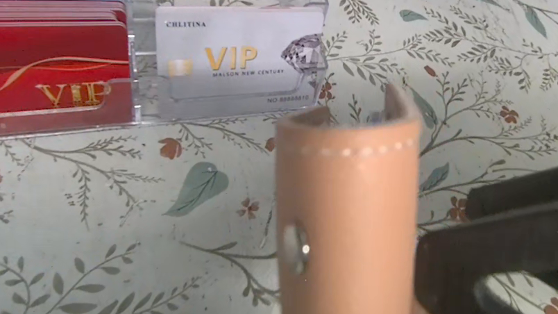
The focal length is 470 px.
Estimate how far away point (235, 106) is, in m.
0.26
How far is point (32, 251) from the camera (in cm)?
19.8
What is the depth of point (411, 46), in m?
0.34
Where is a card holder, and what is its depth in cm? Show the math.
Pixel: (346, 272)
Opposite edges: (281, 306), (413, 306)
Apparent span = 413 - 281 = 132 px
True span ≈ 1.9 cm
Distance from the camera = focal length * true span / apparent span = 470 * 1.9 / 132 = 6.8 cm
